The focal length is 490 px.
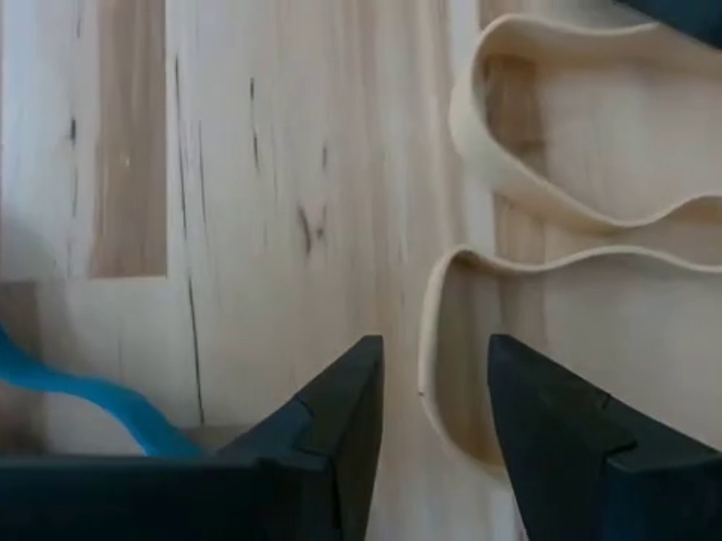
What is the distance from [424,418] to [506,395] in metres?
0.04

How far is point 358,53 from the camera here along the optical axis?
135 millimetres

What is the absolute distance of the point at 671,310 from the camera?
0.409 feet

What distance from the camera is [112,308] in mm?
131

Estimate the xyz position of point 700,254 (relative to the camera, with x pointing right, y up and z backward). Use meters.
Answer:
(0.093, 0.004, -0.126)

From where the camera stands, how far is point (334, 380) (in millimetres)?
81

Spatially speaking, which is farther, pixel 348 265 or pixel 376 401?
pixel 348 265

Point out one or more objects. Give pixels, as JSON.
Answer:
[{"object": "tan band", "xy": [620, 226]}]

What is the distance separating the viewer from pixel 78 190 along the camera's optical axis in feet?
0.44

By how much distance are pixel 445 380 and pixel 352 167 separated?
0.06 m

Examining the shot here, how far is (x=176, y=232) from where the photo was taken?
13.2cm

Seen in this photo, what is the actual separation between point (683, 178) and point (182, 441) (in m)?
0.15

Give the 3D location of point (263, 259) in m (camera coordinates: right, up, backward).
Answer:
(-0.025, 0.003, -0.130)

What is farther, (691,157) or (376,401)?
(691,157)

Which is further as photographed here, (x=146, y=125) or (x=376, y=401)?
(x=146, y=125)

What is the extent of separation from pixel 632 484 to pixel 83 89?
0.15 metres

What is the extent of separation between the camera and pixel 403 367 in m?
0.13

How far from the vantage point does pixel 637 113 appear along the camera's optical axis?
0.13 metres
